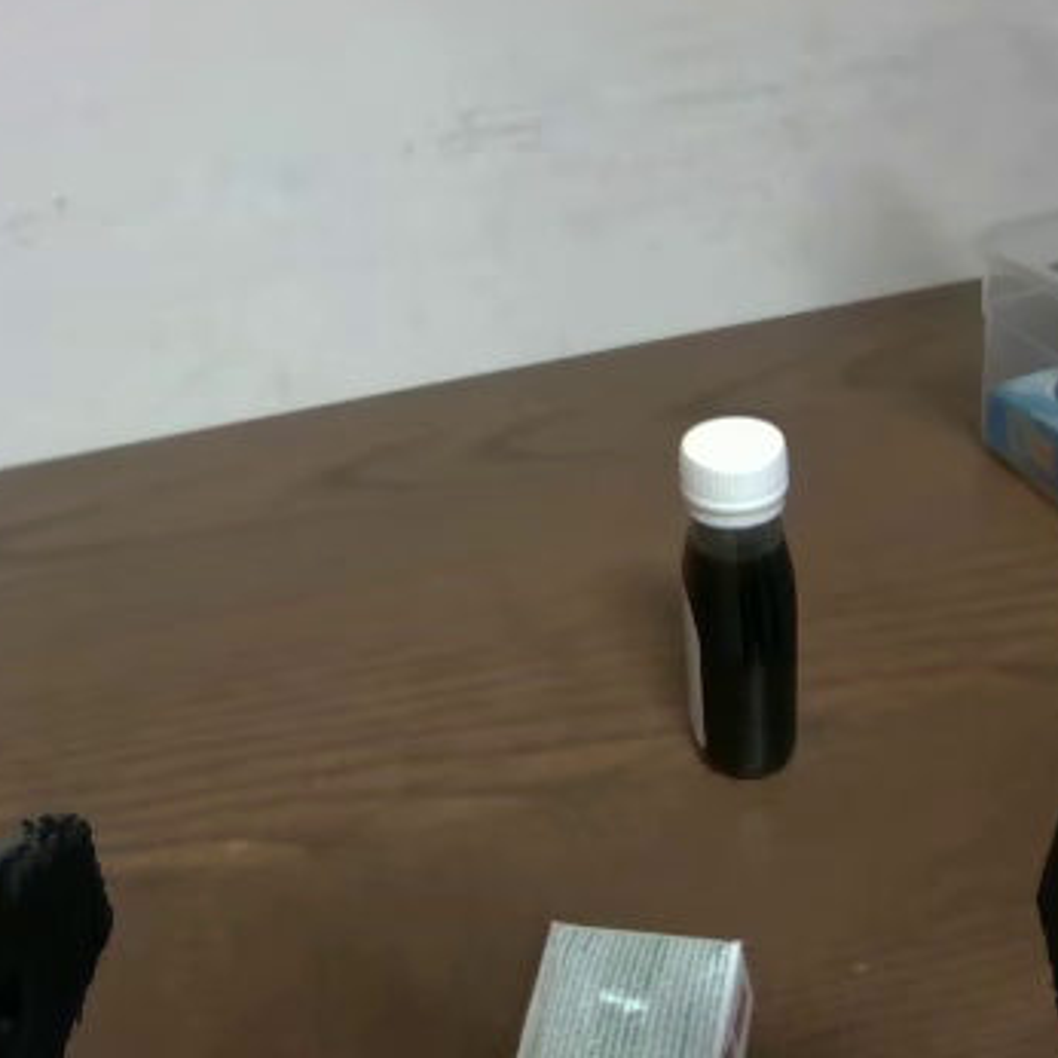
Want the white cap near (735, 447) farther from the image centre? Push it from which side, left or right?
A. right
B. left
B

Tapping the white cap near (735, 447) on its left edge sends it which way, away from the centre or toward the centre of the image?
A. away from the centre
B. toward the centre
A

